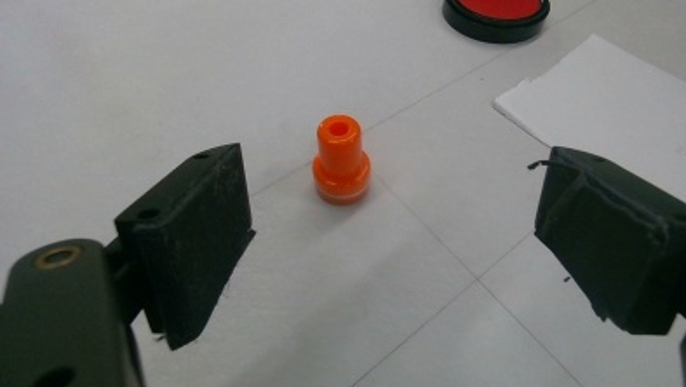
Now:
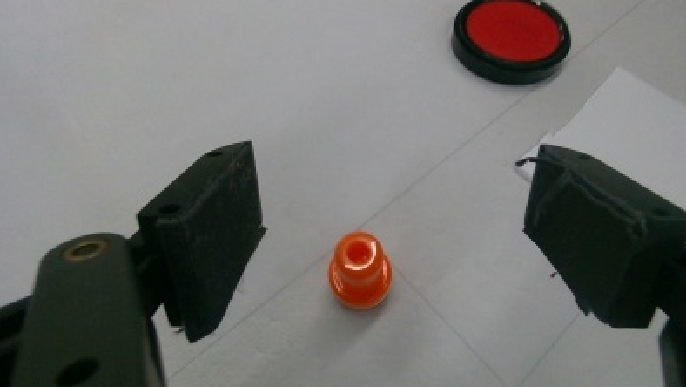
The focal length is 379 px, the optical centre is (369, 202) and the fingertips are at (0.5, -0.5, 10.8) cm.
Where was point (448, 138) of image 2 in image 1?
[433, 80]
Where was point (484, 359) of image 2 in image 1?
[454, 251]
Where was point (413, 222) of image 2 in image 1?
[395, 139]
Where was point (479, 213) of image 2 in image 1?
[458, 137]
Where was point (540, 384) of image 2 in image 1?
[505, 274]
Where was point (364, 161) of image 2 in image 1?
[355, 92]
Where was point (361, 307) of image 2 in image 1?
[340, 198]
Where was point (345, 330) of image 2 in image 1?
[325, 220]
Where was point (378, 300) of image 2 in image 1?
[357, 191]
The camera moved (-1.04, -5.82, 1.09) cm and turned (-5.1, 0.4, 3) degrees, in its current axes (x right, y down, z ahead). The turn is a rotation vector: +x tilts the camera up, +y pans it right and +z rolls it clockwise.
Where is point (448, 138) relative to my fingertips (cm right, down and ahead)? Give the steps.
Match in image 1: (433, 80)
Lens distortion: small
With the camera's turn undone = (433, 80) rotated by (5.1, -0.4, -3) degrees = (425, 38)
Shift in y = 38 - 138 = -100 px
Pixels from centre = 38 - 202 = -164 px
Depth = (focal length · move down - pixels from centre · move ahead) / shift = (379 · (-5.82) - (-164) · 1.09) / (-100) = (-2205.78 - (-178.76)) / (-100) = -2027.02 / (-100) = 20.3 cm
Right of the camera = (x - centre x) · depth / focal length = (448 - 369) · 20.3 / 379 = 4.2 cm
Down from the camera = (y - centre y) · depth / focal length = (138 - 202) · 20.3 / 379 = -3.4 cm
From the fingertips = (right, down, depth) - fingertips = (4.2, -3.4, 20.3) - (0.5, -0.5, 10.8) = (3.7, -2.9, 9.5) cm
Between the fingers? no
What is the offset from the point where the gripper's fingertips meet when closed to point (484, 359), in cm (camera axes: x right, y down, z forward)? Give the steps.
Match in image 1: (454, 251)
Lens distortion: small
With the camera's turn undone = (454, 251) rotated by (5.1, -0.4, -3) degrees = (452, 213)
Shift in y = 213 - 359 = -146 px
Pixels from centre = 213 - 202 = 11 px
Depth = (focal length · move down - pixels from centre · move ahead) / shift = (379 · (-5.82) - 11 · 1.09) / (-146) = (-2205.78 - 11.99) / (-146) = -2217.77 / (-146) = 15.2 cm
Right of the camera = (x - centre x) · depth / focal length = (484 - 369) · 15.2 / 379 = 4.6 cm
Down from the camera = (y - centre y) · depth / focal length = (359 - 202) · 15.2 / 379 = 6.3 cm
From the fingertips = (right, down, depth) - fingertips = (4.6, 6.3, 15.2) - (0.5, -0.5, 10.8) = (4.1, 6.8, 4.4) cm
Between the fingers? no
